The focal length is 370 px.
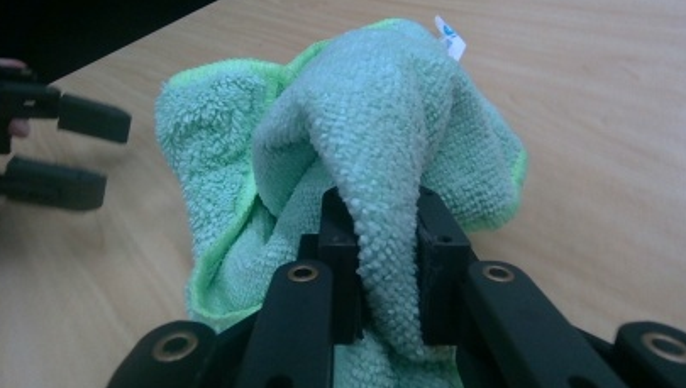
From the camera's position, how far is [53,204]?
19.4 centimetres

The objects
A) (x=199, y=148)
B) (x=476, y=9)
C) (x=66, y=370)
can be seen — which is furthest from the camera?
(x=476, y=9)

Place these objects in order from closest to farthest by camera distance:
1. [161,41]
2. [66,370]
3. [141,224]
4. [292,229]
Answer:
[292,229] → [66,370] → [141,224] → [161,41]

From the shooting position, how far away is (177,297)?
179mm

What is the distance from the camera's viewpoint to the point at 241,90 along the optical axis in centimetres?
13.7

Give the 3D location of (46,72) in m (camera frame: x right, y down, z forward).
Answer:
(-0.374, -0.154, 0.465)

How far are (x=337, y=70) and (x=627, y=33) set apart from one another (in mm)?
277

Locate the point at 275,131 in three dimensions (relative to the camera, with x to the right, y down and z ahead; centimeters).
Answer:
(-1.7, -1.6, 9.4)

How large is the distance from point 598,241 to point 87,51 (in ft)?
1.932

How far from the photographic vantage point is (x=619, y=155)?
184mm

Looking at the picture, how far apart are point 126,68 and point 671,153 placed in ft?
1.517

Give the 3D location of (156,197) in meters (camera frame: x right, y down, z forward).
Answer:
(-0.118, 0.002, 0.234)

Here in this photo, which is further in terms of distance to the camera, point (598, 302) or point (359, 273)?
point (598, 302)

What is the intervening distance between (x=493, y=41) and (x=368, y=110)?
25.1 cm

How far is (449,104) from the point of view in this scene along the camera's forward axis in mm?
93

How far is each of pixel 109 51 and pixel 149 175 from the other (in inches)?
13.85

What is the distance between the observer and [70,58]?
47.3 centimetres

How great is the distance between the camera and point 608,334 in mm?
126

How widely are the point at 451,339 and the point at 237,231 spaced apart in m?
0.082

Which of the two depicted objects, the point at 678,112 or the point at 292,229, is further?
the point at 678,112

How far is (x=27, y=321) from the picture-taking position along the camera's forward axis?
0.615 ft

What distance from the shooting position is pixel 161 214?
22.3 cm

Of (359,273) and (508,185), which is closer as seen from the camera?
(359,273)
